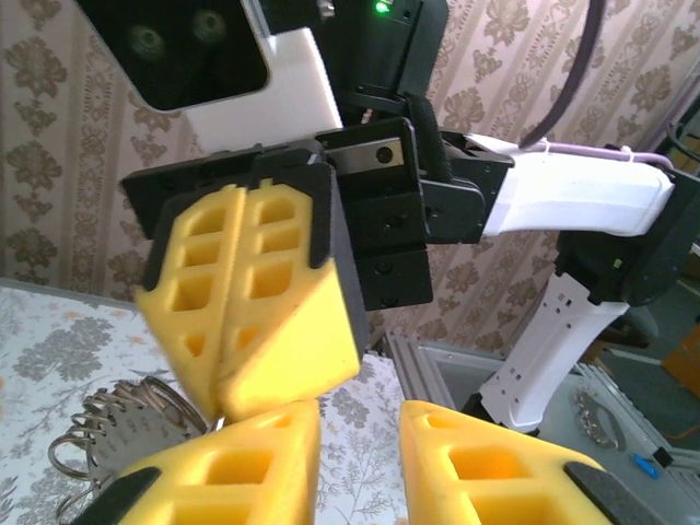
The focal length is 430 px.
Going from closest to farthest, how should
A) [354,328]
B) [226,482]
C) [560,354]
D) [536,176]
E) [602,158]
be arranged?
[226,482]
[354,328]
[536,176]
[602,158]
[560,354]

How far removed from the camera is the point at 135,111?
57.7 centimetres

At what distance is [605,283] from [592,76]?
1.380ft

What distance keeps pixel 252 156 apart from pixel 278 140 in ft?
0.047

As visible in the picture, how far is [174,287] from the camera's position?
0.339ft

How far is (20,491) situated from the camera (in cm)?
39.5

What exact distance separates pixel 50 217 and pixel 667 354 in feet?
12.597

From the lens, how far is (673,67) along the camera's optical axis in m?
0.658

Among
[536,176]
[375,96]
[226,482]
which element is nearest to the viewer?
[226,482]

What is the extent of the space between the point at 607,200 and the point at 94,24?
34.0 cm

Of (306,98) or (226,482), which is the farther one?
(306,98)

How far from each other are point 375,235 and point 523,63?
599 millimetres

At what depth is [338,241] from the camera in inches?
4.28

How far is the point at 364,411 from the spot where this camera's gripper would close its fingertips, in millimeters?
577

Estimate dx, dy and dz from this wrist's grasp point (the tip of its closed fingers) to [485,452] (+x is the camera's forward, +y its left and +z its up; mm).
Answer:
(-23, -20, 3)

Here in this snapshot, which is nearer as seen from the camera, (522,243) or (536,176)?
(536,176)

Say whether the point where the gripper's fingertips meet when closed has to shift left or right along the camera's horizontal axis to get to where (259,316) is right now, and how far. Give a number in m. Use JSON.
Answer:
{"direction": "left", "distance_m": 0.022}

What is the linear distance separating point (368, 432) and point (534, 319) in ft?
0.950

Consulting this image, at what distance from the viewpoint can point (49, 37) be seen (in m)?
0.521

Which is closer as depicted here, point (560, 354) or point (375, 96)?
point (375, 96)

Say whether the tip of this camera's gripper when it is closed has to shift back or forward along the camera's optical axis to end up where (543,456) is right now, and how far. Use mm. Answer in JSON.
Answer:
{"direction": "back", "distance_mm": 28}

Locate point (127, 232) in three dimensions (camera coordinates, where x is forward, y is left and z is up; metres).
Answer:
(0.661, 0.353, 0.048)

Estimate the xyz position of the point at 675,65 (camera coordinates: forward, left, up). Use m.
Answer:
(0.658, -0.501, 0.309)

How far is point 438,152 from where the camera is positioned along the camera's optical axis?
23.2 centimetres

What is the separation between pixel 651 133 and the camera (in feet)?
2.332

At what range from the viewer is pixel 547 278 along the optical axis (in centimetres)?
83.1

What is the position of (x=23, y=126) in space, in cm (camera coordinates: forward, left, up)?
(56.6, 44.3, 18.4)
